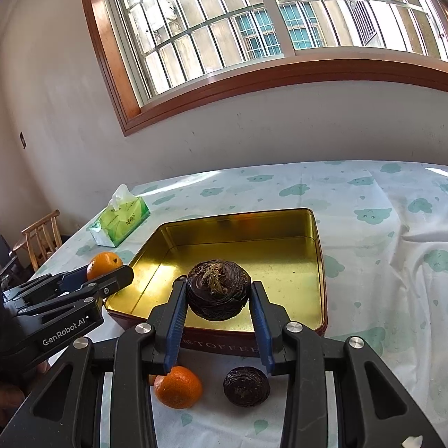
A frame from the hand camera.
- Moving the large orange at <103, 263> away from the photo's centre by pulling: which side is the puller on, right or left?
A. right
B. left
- B.
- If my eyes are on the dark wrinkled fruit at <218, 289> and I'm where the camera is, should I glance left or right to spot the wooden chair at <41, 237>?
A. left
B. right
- A.
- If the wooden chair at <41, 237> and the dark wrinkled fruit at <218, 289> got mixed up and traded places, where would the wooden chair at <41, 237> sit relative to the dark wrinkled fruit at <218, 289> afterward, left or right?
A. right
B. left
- A.
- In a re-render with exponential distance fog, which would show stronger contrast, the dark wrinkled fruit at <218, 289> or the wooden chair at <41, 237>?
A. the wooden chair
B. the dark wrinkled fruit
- B.
